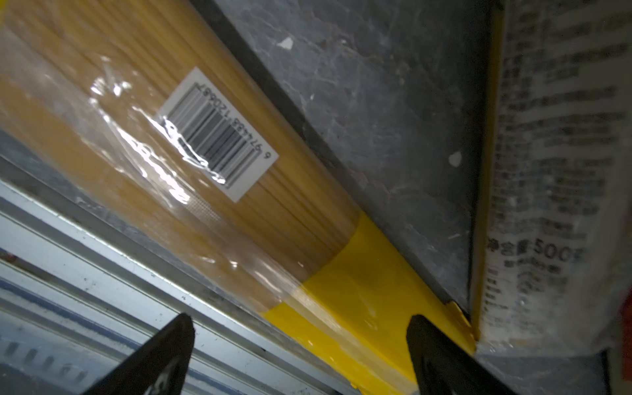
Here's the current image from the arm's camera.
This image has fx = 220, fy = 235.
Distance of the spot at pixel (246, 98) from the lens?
around 8.1 cm
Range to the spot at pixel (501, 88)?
around 8.7 cm
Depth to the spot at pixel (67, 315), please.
around 13.8 cm
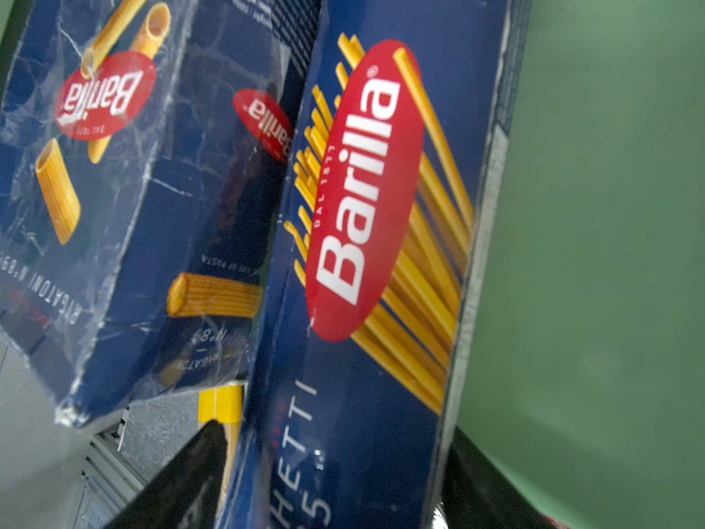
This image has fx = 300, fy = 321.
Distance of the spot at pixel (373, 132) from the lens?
around 9.0 cm
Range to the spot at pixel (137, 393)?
around 8.8 cm
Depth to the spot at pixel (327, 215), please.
around 9.2 cm
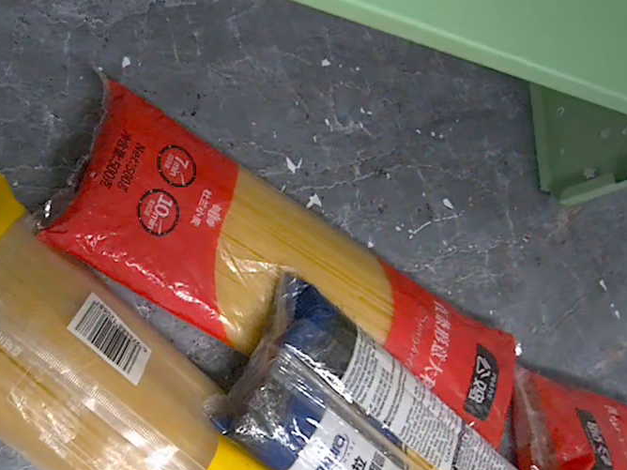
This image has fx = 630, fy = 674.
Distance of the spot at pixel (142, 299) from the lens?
around 31.0 cm
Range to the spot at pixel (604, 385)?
around 50.7 cm
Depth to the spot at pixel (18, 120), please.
around 29.3 cm
